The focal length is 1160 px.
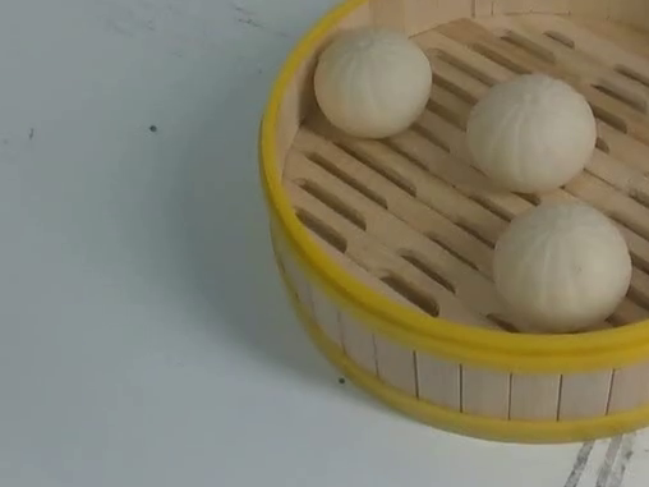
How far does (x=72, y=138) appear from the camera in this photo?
602 mm

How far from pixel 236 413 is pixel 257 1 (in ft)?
0.870

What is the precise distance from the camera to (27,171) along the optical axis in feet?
1.939

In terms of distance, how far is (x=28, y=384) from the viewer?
19.91 inches

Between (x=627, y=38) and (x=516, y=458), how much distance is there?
21.1 cm

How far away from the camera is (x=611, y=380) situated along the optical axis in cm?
41.8

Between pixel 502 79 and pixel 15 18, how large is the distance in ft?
0.977

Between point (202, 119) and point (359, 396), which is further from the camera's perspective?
point (202, 119)

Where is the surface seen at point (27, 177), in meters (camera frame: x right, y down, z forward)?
(-0.150, -0.034, 0.588)

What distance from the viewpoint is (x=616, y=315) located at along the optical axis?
0.449 m

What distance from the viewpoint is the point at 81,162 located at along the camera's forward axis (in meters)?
0.590

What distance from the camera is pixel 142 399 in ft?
1.616

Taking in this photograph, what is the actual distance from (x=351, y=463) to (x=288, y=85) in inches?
6.49

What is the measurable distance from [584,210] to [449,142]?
93 millimetres

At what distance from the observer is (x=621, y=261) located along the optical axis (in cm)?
43.3

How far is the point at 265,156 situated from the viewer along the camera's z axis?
481 millimetres

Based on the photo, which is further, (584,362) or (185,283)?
(185,283)

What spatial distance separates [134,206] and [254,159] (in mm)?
63

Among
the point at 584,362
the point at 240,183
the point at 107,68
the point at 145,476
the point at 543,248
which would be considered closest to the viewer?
the point at 584,362

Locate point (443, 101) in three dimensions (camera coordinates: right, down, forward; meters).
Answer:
(0.055, -0.065, 0.535)

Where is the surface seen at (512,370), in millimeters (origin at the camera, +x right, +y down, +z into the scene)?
(68, 45, 414)

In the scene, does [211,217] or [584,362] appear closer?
[584,362]

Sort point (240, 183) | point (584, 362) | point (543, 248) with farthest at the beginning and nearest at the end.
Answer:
1. point (240, 183)
2. point (543, 248)
3. point (584, 362)
